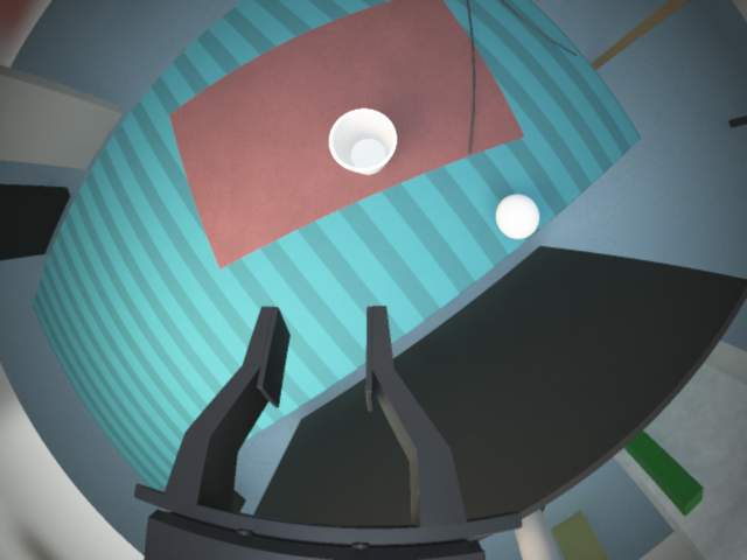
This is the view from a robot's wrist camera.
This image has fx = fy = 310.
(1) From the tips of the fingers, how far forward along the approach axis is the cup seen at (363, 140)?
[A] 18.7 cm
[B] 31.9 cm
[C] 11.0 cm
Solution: B
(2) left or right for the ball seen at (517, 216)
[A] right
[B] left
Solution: A
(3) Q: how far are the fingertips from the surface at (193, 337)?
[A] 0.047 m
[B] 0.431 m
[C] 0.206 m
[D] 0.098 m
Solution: B
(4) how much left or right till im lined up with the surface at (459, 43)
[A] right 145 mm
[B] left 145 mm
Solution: A
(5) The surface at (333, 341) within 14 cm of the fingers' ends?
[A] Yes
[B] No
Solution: B
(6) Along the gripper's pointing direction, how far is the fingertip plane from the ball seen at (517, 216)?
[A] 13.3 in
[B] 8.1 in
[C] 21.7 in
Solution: B
